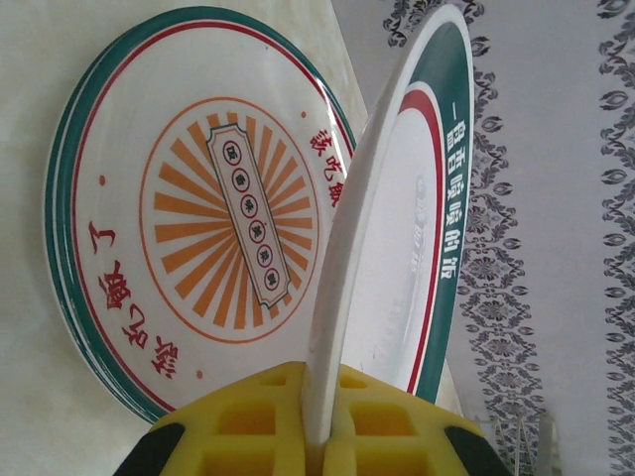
1. For my depth test, please say which of pixel (324, 141) and pixel (142, 327) is the farther object.
Pixel (324, 141), by depth.
2. between pixel (348, 116) and pixel (443, 293) which is further from camera
Pixel (348, 116) is more distant.
3. i need the depth for pixel (106, 296)
Report lengths in cm.
13.4 centimetres, roughly.
4. How much is the distance from pixel (443, 293) to pixel (106, 296)? Report lengths in cm.
Close to 16.0 centimetres.
